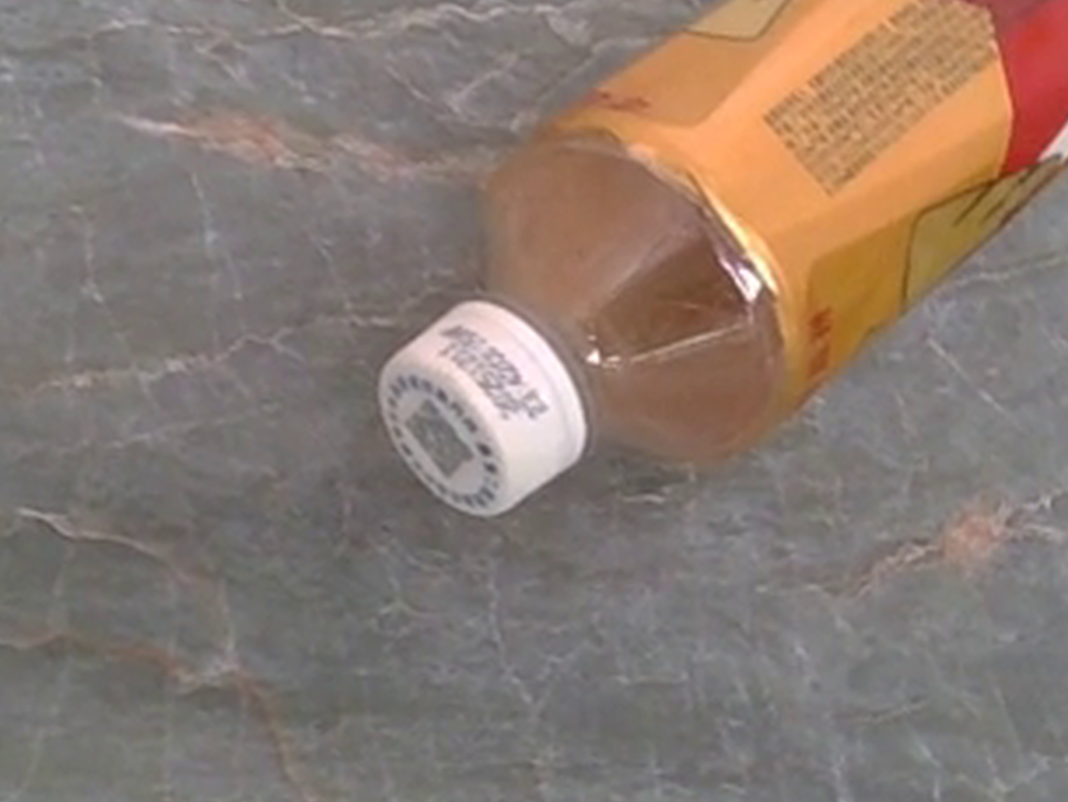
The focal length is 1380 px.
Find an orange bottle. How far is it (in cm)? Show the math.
Location: (779, 176)
Edges: (650, 52), (888, 324)
Size in pixels = √((888 - 650)² + (324 - 52)²) = 361 px
Actual size ≈ 6.0 cm
Distance from the camera = focal length · actual size / size in pixels = 1380 · 6.0 / 361 = 22.9 cm
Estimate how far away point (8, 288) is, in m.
0.23
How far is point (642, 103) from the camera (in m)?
0.22
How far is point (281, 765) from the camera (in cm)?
21.7
